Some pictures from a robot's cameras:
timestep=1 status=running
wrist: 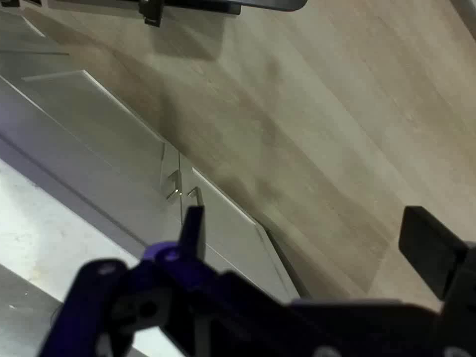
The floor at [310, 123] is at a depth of 1.4 m.
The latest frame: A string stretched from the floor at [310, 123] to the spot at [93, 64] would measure 0.8 m.
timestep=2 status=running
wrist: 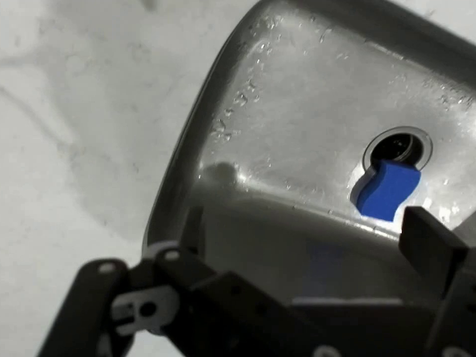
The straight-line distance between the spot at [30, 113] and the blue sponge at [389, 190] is 0.6 m.
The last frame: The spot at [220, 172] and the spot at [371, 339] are 0.6 m apart.
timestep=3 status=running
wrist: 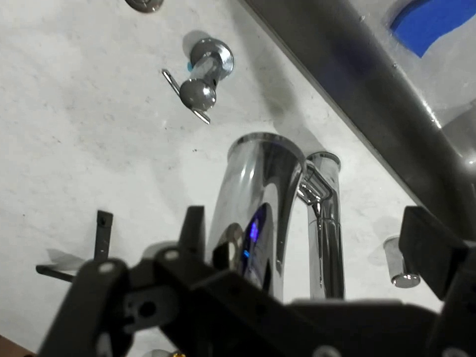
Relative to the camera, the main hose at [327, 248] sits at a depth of 0.4 m.
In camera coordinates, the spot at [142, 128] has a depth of 0.5 m.
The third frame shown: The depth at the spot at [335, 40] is 0.6 m.
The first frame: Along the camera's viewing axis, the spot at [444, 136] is 1.5 m out.
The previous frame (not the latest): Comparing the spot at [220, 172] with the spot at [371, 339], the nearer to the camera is the spot at [371, 339].
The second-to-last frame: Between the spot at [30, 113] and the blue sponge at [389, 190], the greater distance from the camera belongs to the blue sponge at [389, 190].
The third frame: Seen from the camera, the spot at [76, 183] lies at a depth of 0.6 m.
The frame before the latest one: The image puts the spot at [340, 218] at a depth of 0.7 m.
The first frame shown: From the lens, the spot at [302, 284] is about 1.6 m away.
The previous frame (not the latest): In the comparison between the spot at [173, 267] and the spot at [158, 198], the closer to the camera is the spot at [173, 267].
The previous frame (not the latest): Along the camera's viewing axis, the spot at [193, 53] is 0.3 m out.
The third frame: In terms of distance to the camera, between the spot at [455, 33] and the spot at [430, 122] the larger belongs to the spot at [430, 122].
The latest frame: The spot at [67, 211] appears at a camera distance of 0.7 m.
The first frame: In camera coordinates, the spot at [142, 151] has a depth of 0.9 m.
